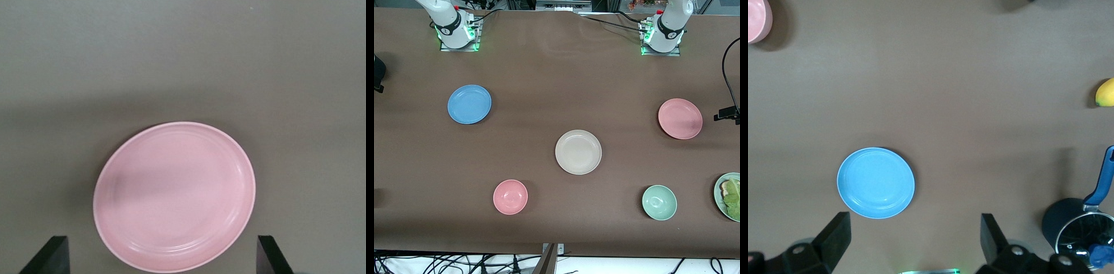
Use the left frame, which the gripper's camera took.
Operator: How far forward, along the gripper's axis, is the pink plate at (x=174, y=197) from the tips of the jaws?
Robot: 9.2 inches
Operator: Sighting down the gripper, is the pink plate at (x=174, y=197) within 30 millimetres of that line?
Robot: nope
